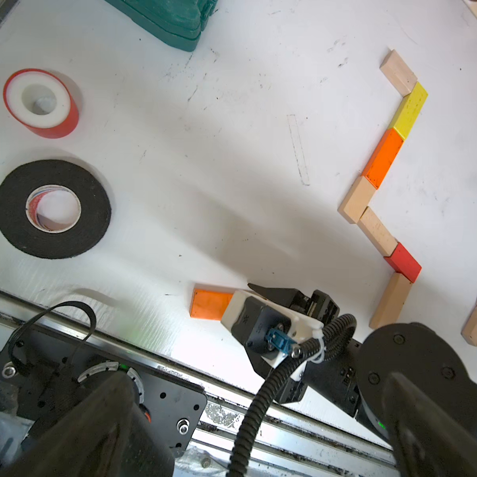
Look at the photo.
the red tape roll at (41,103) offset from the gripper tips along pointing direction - 209 millimetres
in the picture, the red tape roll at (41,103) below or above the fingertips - above
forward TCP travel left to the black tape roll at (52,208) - 181 millimetres
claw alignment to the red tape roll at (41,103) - left: 200 millimetres / up: 80 millimetres
